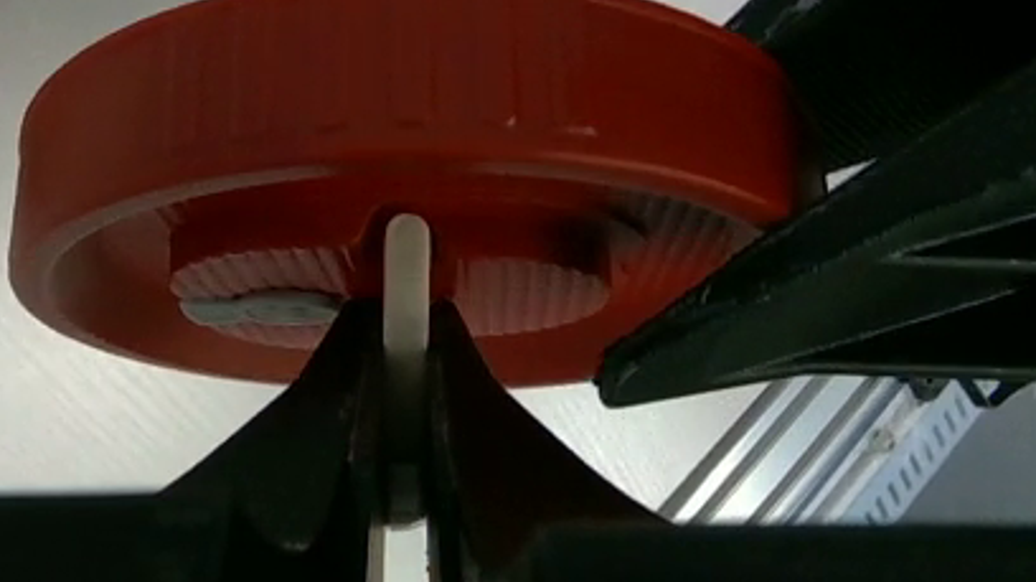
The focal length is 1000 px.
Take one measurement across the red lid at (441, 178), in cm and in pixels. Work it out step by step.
Physical size ~ 9.4 cm
Edges: (20, 170), (810, 186)
Size in pixels = sqrt((810 - 20)**2 + (186 - 170)**2) = 790 px
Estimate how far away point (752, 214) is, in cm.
11.1
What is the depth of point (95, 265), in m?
0.142
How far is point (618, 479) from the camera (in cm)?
43.6
